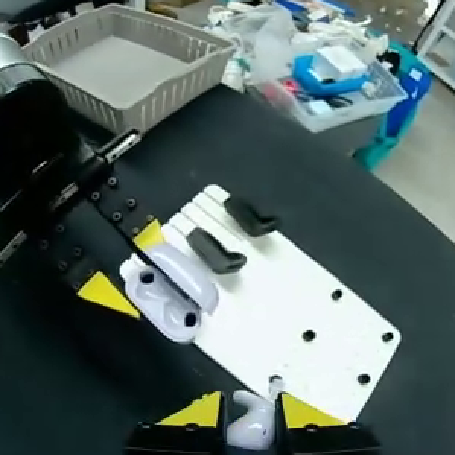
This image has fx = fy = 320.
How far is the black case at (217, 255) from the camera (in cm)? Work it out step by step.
Real size ≈ 6.7 cm
Endpoints: (186, 236), (240, 270)
Apparent size = √((240 − 186)² + (270 − 236)²) = 64 px
Distance from the camera = focal length × real size ÷ apparent size = 320 × 6.7 ÷ 64 = 33.5 cm
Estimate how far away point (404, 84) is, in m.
1.006
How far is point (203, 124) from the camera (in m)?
0.435
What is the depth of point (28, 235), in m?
0.160
